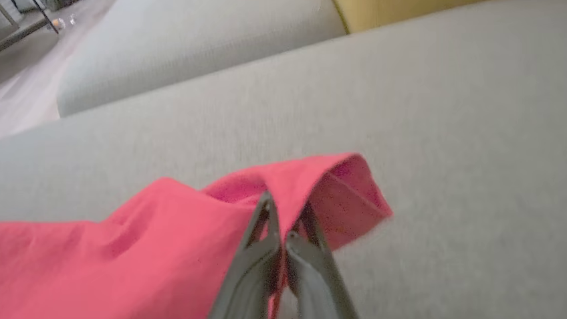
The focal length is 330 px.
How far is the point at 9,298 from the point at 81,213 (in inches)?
4.34

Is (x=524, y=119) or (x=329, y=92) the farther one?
(x=329, y=92)

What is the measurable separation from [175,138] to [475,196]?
0.25m

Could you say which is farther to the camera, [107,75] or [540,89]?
[107,75]

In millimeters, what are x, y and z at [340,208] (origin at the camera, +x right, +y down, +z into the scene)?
(22, 19, 126)

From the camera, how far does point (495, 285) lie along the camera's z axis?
166 millimetres

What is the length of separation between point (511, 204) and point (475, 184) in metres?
0.02

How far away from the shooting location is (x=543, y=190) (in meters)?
0.20

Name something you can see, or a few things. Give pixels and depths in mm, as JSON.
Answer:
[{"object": "red cloth", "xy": [53, 279], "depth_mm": 168}]

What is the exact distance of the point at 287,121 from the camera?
11.53 inches

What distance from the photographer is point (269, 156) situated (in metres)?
0.26

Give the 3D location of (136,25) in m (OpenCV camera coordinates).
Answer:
(-0.294, -0.268, 0.664)

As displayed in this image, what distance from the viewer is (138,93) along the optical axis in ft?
1.94

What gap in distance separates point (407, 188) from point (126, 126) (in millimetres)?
300

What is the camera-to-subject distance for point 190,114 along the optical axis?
345 mm

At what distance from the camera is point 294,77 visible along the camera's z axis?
34.9 centimetres

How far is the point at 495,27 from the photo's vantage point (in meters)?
0.34
